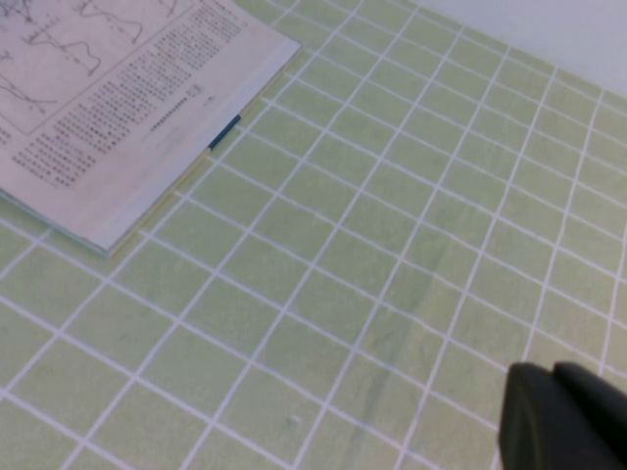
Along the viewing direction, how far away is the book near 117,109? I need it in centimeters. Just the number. 39.9
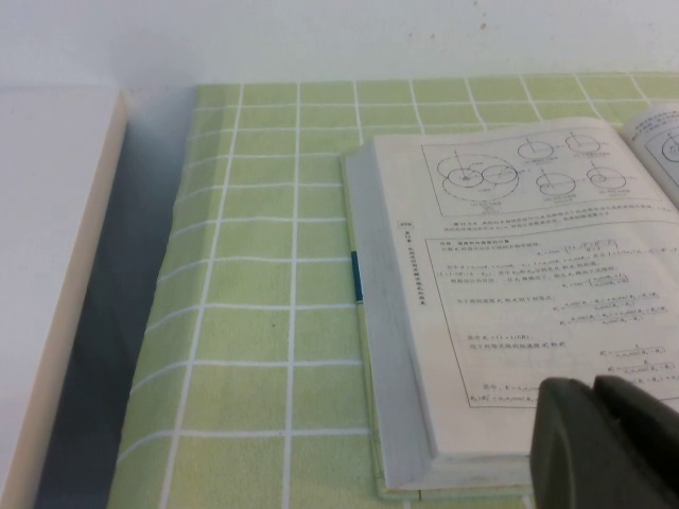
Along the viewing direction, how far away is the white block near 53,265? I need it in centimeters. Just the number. 37.9
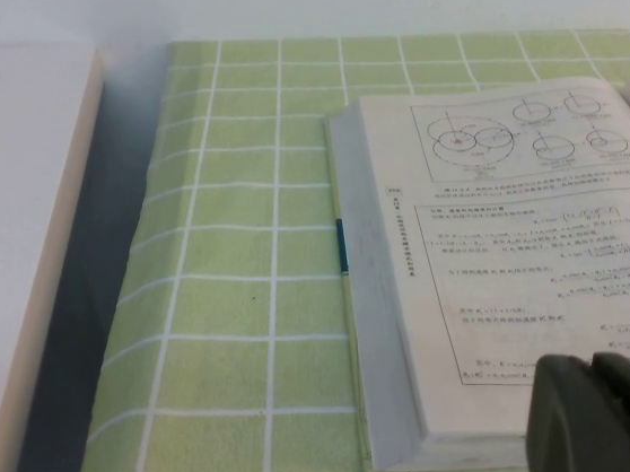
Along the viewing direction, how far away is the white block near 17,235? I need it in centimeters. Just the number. 37.9
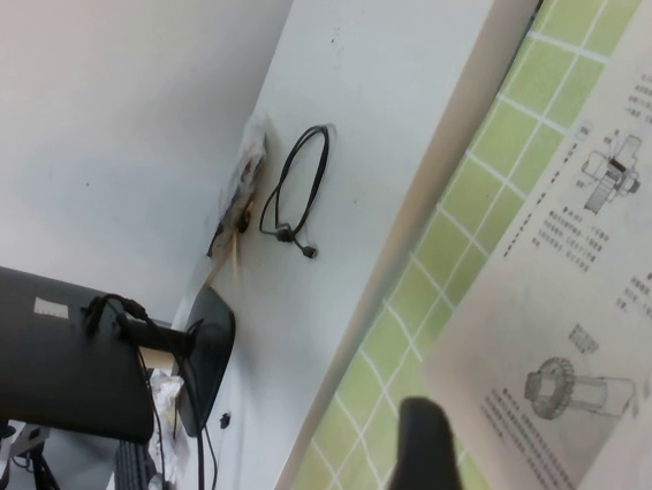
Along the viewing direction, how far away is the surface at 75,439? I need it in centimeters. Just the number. 238.7
